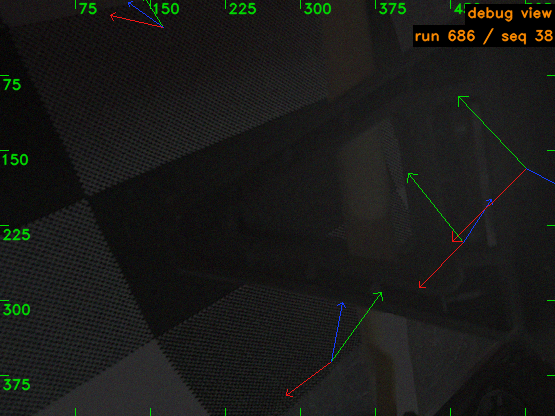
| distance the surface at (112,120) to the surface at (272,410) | 17cm |
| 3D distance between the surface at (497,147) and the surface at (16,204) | 21cm |
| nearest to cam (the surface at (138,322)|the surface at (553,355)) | the surface at (553,355) |
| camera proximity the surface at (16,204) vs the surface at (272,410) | the surface at (16,204) |
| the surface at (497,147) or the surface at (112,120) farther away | the surface at (112,120) |
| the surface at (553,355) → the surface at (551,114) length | 4cm |
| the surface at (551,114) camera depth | 7cm |
